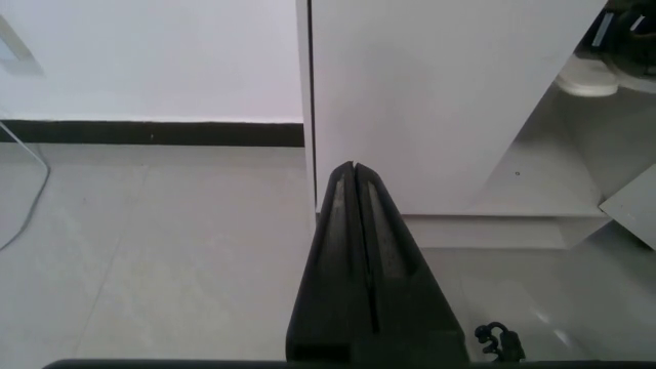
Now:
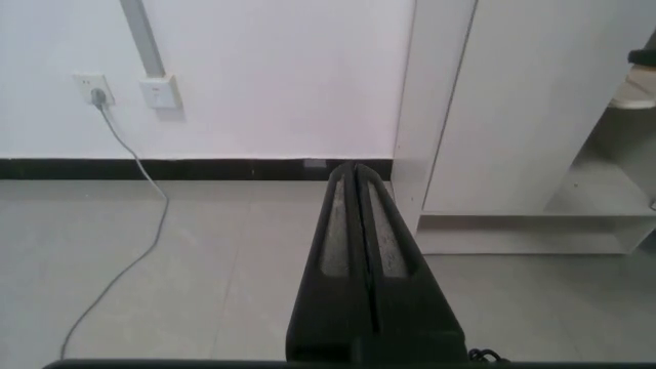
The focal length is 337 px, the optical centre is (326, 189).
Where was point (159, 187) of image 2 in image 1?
[38, 154]
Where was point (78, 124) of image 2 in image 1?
out of view
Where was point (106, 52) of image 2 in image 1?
out of view
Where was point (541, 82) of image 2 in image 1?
[439, 59]
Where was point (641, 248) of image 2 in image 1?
[589, 240]
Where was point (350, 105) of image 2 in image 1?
[248, 58]
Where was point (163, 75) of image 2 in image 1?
out of view
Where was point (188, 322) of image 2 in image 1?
[46, 325]
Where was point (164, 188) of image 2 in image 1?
[46, 154]
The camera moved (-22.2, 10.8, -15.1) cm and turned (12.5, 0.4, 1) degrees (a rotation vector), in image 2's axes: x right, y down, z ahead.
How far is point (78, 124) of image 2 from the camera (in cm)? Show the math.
Match in image 1: out of view, so can't triangulate
Depth ≈ 87.5 cm
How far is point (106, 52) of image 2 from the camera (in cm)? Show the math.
Match in image 1: out of view, so can't triangulate
Depth ≈ 76.2 cm
